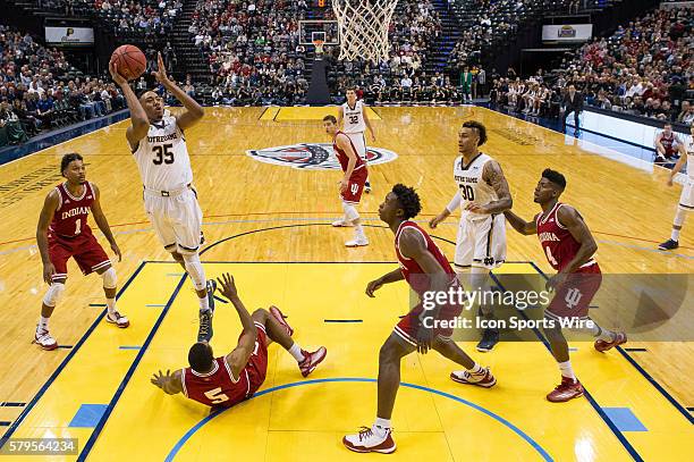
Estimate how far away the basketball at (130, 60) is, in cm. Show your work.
Endpoints: (117, 47), (142, 75)
True size ≈ 30.2 cm
Apparent size = √((142 - 117)² + (75 - 47)²) = 38 px
Focal length ≈ 630 px
Depth = focal length · true size / apparent size = 630 · 30.2 / 38 = 500.7 cm
